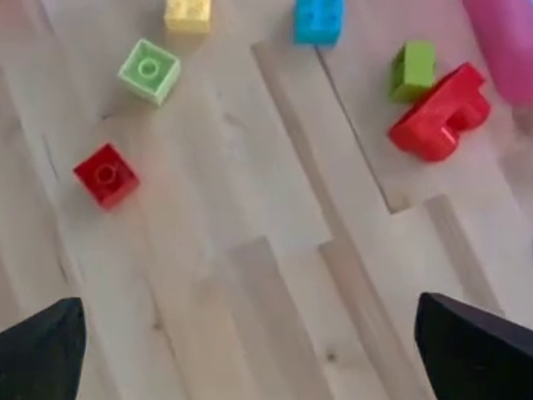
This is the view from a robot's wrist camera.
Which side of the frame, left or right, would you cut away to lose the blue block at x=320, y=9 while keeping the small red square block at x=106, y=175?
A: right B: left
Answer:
A
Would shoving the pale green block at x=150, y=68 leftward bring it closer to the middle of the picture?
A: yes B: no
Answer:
B
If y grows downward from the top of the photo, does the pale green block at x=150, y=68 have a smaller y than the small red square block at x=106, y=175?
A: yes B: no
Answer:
A
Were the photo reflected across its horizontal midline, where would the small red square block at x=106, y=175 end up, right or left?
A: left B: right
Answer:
A
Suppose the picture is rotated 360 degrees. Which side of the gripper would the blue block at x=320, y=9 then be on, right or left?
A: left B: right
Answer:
B
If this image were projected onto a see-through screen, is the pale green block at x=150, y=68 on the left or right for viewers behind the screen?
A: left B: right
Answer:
B
